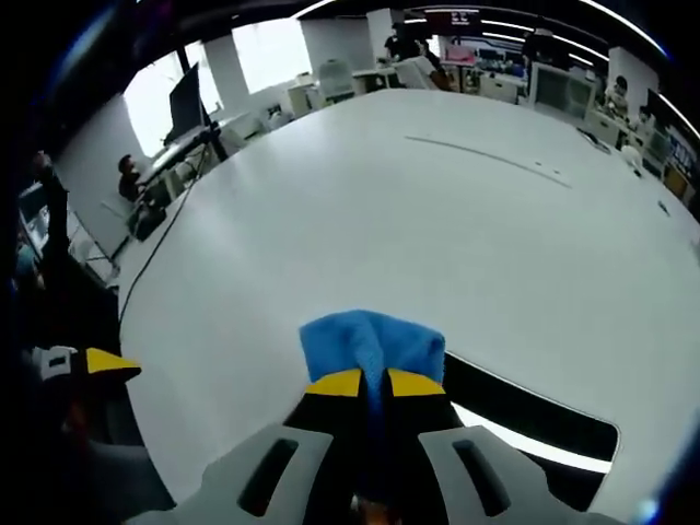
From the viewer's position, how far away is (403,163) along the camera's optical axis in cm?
29.7

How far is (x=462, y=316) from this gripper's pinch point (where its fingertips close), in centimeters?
6.5

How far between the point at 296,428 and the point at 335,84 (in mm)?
3744

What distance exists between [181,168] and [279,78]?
312.3cm

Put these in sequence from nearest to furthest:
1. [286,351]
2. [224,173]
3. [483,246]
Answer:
[286,351]
[483,246]
[224,173]

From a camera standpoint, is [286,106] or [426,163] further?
[286,106]

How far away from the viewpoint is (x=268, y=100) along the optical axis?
3628mm

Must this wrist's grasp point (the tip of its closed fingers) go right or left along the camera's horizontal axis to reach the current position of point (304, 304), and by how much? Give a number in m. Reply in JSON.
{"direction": "left", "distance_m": 0.058}

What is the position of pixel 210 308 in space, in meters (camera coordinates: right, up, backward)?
(-0.152, -0.041, -0.190)

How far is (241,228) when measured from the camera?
0.265 m

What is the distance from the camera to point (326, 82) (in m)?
2.520

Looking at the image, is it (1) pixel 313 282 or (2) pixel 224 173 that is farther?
(2) pixel 224 173

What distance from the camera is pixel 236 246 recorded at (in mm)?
242

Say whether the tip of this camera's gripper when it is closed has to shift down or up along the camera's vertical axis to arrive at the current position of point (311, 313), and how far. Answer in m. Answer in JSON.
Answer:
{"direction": "up", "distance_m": 0.021}

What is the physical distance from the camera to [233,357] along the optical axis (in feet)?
0.510

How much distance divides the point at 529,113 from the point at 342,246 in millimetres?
832

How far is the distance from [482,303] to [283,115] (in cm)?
492.9

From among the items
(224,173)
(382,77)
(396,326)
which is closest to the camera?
(396,326)

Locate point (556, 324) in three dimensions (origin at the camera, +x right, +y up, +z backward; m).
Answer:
(0.146, -0.043, -0.127)

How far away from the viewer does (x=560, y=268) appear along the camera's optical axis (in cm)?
15.4

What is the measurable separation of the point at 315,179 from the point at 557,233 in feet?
1.023

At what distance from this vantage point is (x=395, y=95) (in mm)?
684

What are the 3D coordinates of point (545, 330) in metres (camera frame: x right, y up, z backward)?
(0.133, -0.046, -0.127)

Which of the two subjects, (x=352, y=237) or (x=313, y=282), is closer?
(x=313, y=282)

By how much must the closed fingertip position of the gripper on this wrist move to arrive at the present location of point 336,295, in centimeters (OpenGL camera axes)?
(-3.3, 3.4, -5.1)

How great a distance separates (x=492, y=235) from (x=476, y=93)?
269.6cm

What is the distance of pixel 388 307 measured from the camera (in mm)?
164
